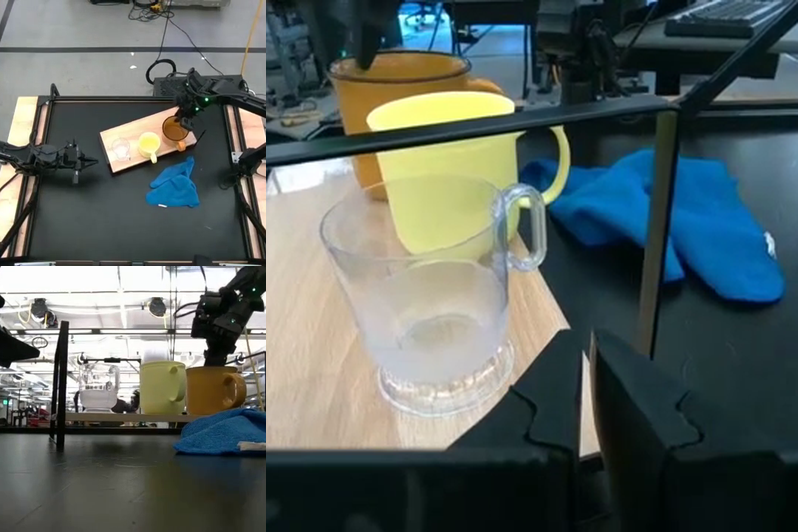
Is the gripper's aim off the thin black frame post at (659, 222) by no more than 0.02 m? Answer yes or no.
No.
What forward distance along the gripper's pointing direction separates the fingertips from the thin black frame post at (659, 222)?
Approximately 0.035 m.
